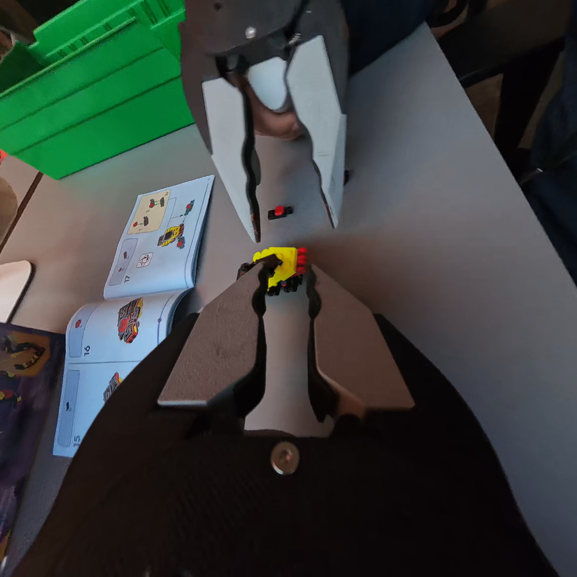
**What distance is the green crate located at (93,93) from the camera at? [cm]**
27.5

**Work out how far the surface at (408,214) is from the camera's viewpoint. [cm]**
17.6

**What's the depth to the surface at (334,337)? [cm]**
8.4

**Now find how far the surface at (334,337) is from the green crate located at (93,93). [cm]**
38.7

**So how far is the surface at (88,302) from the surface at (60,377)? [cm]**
7.1

